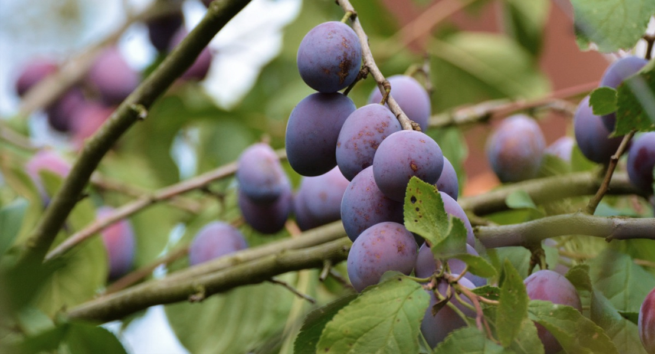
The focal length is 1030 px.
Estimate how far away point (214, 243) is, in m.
0.743
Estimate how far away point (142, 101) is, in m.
0.582
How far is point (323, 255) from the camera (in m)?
0.566
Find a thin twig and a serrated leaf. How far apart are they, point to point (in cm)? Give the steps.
Thin twig: at (609, 174), depth: about 52.0 cm
Serrated leaf: at (571, 328), depth: about 46.7 cm
Offset across the image: about 7.7 cm
Depth offset = 52.0 - 46.7 = 5.3 cm
Straight-line distance = sqrt(offset across the image^2 + depth offset^2) = sqrt(7.7^2 + 5.3^2) = 9.3 cm
